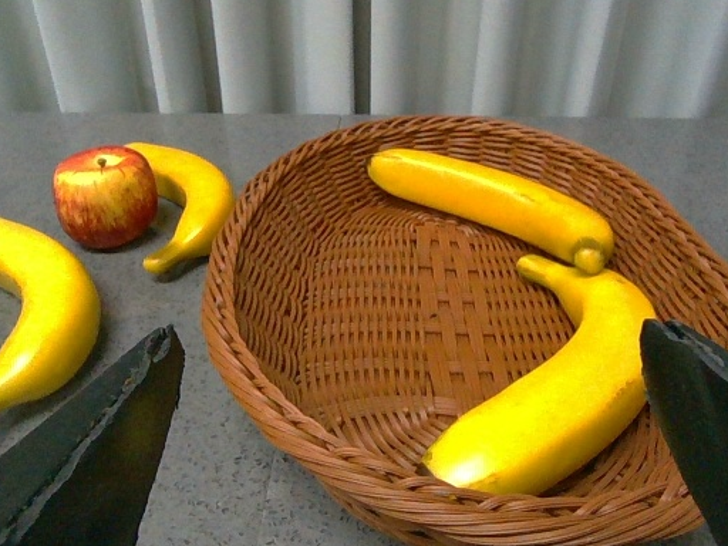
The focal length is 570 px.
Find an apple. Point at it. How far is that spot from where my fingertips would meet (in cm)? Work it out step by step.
Where the fingertips would meet: at (392, 341), depth ≈ 10.0 cm
Apple: at (105, 185), depth ≈ 37.8 cm
Ahead = object depth - fingertip depth = 37.8 - 10.0 = 27.8 cm
Right of the fingertips ≈ -17.0 cm
Down from the fingertips ≈ -4.2 cm
Distance = sqrt(ahead^2 + right^2 + down^2) = sqrt(27.8^2 + (-17.0)^2 + (-4.2)^2) = 32.9 cm
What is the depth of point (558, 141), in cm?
40.2
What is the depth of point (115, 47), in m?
0.649
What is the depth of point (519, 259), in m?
0.367
